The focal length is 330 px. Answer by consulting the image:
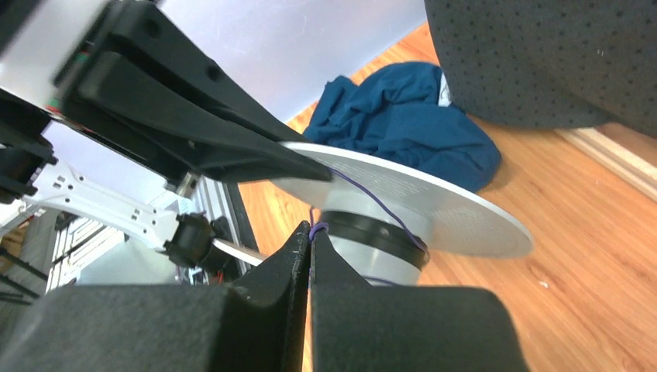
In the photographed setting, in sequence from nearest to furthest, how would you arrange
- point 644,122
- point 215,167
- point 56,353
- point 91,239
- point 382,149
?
point 56,353 → point 215,167 → point 644,122 → point 382,149 → point 91,239

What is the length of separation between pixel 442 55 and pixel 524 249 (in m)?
0.34

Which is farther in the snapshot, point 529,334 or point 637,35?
point 529,334

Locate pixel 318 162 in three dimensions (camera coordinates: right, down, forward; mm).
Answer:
(-4, -12, 182)

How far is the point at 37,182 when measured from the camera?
0.42 meters

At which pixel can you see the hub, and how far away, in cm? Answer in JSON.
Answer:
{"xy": [364, 256], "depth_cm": 19.4}

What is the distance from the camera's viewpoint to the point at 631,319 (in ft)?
1.20

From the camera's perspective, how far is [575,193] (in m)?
0.46

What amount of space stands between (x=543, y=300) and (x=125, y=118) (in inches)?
18.85

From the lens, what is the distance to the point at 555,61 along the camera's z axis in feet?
1.18

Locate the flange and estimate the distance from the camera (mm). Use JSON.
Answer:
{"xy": [434, 201], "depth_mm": 173}

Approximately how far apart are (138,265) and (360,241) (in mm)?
766

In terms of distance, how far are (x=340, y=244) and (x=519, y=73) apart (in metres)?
0.38

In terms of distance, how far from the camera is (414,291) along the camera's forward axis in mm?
33

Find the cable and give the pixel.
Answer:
(316, 229)

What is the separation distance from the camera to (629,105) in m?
0.37

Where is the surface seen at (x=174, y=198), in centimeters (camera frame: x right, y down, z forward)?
(-38.6, 3.6, 85.0)

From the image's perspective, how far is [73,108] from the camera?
0.449ft

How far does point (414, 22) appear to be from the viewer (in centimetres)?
82.7

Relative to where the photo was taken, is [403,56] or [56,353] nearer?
[56,353]
